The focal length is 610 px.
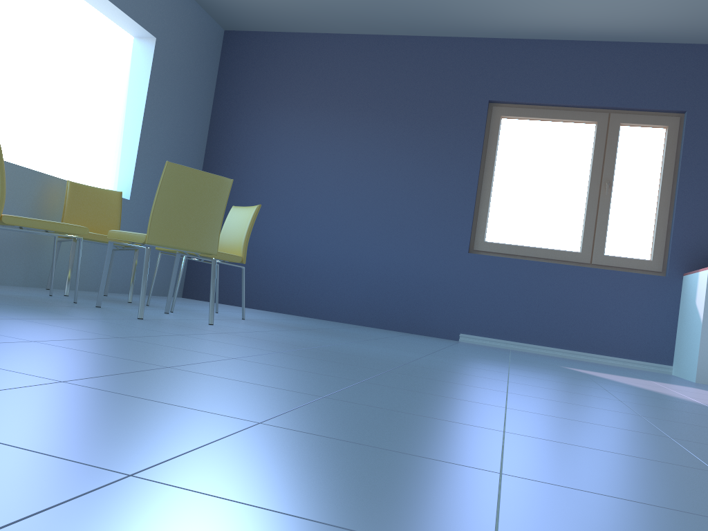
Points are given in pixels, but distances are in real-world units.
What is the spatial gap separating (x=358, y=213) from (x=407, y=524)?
462 cm

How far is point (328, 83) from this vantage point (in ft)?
17.6

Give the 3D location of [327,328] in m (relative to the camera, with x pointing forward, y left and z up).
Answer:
(4.07, 0.18, -0.42)

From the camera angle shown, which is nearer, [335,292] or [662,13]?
[662,13]

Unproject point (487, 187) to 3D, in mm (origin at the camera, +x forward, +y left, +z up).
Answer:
(4992, -1084, 639)

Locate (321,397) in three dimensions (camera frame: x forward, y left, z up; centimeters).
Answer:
(133, 7, -29)

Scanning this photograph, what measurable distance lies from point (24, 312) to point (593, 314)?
12.8ft

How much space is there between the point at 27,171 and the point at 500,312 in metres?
3.45

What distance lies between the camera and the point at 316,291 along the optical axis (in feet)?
17.2

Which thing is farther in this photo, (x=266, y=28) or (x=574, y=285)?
(x=266, y=28)

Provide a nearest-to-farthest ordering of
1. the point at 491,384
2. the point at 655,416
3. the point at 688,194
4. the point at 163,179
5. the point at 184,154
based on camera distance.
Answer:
the point at 655,416, the point at 491,384, the point at 163,179, the point at 688,194, the point at 184,154

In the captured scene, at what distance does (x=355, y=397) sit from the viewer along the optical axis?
1.41m

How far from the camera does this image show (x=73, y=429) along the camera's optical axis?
810 millimetres

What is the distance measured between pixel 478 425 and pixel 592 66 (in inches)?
171

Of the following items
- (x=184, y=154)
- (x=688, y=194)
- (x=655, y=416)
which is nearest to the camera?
(x=655, y=416)

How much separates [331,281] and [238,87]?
2.00 meters

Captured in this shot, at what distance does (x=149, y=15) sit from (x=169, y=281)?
2.13 metres

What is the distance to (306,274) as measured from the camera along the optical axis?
5.27 m

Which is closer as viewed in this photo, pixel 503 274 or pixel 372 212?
pixel 503 274

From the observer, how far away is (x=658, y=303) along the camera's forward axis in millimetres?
4559

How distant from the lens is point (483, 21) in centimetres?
478

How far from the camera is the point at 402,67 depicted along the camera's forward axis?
5.22m

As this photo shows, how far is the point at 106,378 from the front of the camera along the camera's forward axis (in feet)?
3.93
